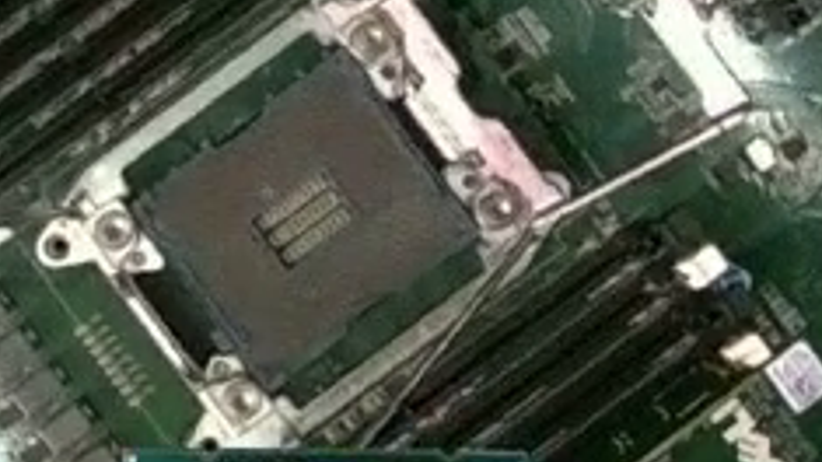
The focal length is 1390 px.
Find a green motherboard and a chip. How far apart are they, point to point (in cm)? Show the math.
Green motherboard: pixel (435, 96), depth ≈ 29.8 cm
Chip: pixel (316, 215), depth ≈ 30.4 cm
Difference in the image plane ≈ 3.6 cm
Depth difference = 30.4 − 29.8 = 0.6 cm
Total distance = √(difference in the image plane² + depth difference²) = √(3.6² + 0.6²) = 3.6 cm
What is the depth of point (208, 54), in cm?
30.6
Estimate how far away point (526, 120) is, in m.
0.308
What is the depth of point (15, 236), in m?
0.306
